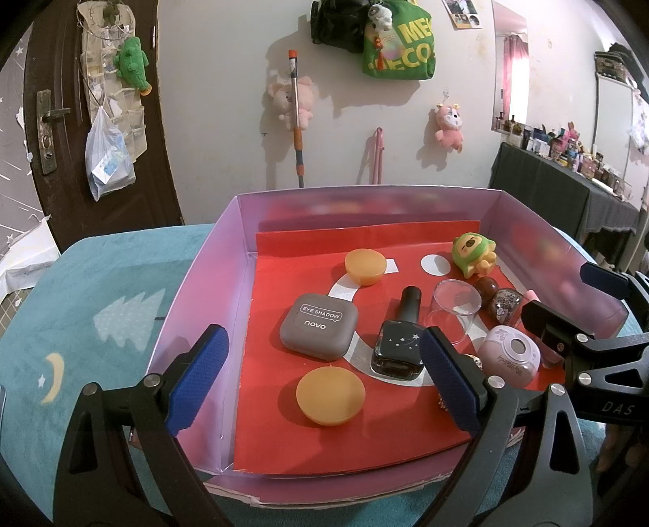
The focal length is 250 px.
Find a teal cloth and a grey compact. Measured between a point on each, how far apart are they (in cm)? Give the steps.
Teal cloth: pixel (132, 273), depth ≈ 23.6 cm
Grey compact: pixel (319, 326), depth ≈ 16.1 cm
Gap across the image ≈ 22.7 cm
Depth gap = 23.6 - 16.1 = 7.5 cm
Total distance = √(gap across the image² + depth gap²) = √(22.7² + 7.5²) = 23.9 cm
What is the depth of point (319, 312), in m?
0.17
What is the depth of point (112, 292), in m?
0.21
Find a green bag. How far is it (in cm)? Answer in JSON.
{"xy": [406, 52], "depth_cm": 69.4}
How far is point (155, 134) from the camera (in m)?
0.89
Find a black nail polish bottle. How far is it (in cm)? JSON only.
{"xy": [395, 357], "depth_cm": 13.6}
